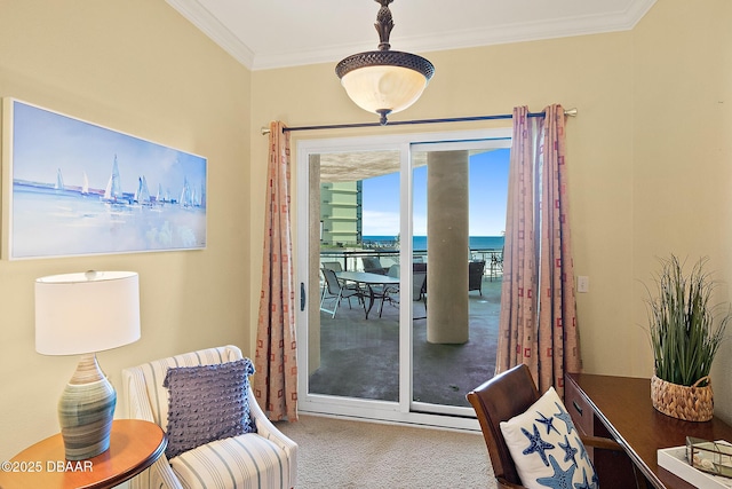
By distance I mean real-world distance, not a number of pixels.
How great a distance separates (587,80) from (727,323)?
5.74 ft

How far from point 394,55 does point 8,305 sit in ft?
5.92

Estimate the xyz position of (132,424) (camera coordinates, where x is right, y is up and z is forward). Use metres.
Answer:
(-1.05, -0.81, 1.82)

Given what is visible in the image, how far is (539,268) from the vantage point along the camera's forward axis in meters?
2.70

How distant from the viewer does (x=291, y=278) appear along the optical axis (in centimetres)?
311

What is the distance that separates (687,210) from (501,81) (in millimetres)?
1439

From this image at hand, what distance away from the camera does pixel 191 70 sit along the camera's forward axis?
8.64ft

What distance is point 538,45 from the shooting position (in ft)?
9.23

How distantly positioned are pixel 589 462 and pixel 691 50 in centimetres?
201

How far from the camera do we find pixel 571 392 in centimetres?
224

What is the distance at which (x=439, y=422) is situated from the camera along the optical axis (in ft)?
10.2

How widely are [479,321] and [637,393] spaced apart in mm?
1287

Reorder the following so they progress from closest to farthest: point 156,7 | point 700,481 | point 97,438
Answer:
point 700,481 → point 97,438 → point 156,7

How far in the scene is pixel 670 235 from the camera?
2.22 metres

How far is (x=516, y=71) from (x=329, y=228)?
1.83 meters

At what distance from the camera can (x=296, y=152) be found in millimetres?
3352

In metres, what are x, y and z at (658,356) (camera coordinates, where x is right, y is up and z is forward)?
(1.31, -0.50, 1.81)

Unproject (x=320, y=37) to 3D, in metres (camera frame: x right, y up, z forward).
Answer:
(-0.33, 1.51, 2.95)

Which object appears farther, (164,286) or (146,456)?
(164,286)

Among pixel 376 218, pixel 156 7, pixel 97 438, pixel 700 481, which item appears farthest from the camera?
pixel 376 218

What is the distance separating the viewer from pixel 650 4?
243cm

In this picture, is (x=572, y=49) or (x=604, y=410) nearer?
(x=604, y=410)

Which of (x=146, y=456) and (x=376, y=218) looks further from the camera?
(x=376, y=218)
